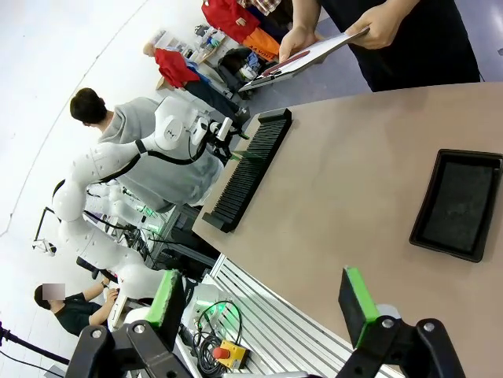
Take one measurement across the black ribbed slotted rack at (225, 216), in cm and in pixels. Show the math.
Physical size ≈ 47.9 cm
Opposite edges: (216, 226), (283, 109)
Size in pixels = √((283 - 216)² + (226 - 109)²) = 135 px
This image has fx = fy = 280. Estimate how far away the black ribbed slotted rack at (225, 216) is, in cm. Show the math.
Distance = focal length × physical size / size in pixels = 280 × 47.9 / 135 = 99.3 cm
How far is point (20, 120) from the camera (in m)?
3.50
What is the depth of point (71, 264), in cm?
414.1
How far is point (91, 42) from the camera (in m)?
3.88
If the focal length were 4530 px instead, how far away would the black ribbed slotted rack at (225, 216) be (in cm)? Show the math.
Distance = focal length × physical size / size in pixels = 4530 × 47.9 / 135 = 1607.3 cm
